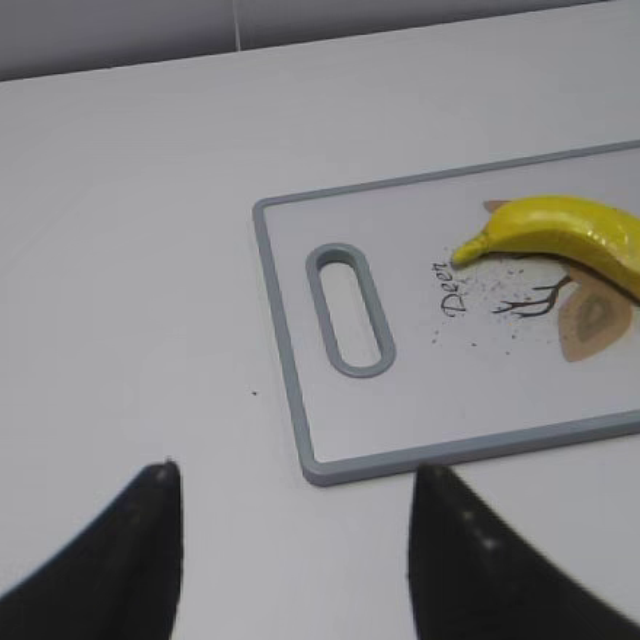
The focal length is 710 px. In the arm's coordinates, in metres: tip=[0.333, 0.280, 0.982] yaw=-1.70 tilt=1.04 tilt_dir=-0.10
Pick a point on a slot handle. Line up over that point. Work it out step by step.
Slot handle: pixel (351, 309)
Where the gripper would land: below the picture
Offset right in the picture ≈ 0.027 m
Offset up in the picture ≈ 0.242 m
Picture right, in the arm's axes = (cos(yaw), sin(yaw)) = (cos(-1.70), sin(-1.70)) = (-0.129, -0.992)
Picture up, in the arm's axes = (-sin(yaw), cos(yaw)) = (0.992, -0.129)
Move = offset right × picture right + offset up × picture up = 0.027 × (-0.129, -0.992) + 0.242 × (0.992, -0.129) = (0.237, -0.058) m
Target = tip + move = (0.333, 0.280) + (0.237, -0.058) = (0.570, 0.222) m
Distance to move = √(0.237² + (-0.058)²) = 0.244 m
Lined up before moving (within 0.02 m)? 0.244 ≥ 0.02, so no
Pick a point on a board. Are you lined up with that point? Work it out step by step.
Board: pixel (425, 453)
Where the gripper would land: below the picture
Offset right in the picture ≈ 0.060 m
Offset up in the picture ≈ 0.136 m
Picture right, in the arm's axes = (cos(yaw), sin(yaw)) = (cos(-1.70), sin(-1.70)) = (-0.129, -0.992)
Picture up, in the arm's axes = (-sin(yaw), cos(yaw)) = (0.992, -0.129)
Move = offset right × picture right + offset up × picture up = 0.060 × (-0.129, -0.992) + 0.136 × (0.992, -0.129) = (0.127, -0.077) m
Target = tip + move = (0.333, 0.280) + (0.127, -0.077) = (0.460, 0.203) m
Distance to move = √(0.127² + (-0.077)²) = 0.149 m
Lined up (within 0.02 m)? 0.149 ≥ 0.02, so no
